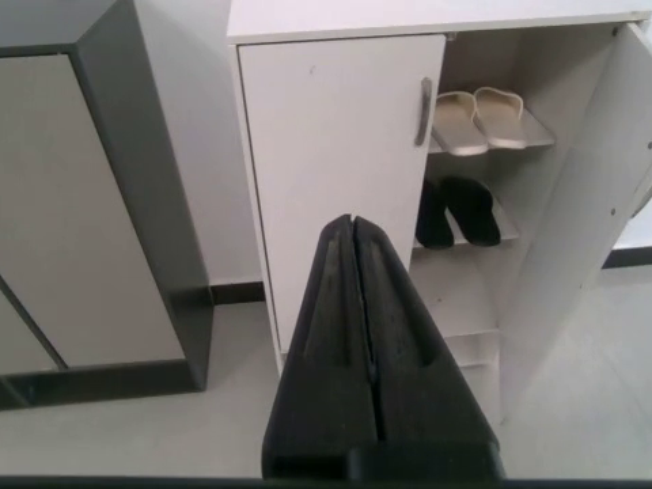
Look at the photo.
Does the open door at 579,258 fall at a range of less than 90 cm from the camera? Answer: yes
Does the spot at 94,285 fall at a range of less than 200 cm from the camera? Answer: yes
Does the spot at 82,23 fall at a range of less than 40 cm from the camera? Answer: no
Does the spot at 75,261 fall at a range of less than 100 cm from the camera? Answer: yes
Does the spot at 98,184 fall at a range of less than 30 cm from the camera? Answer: no
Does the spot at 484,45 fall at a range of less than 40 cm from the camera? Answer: no
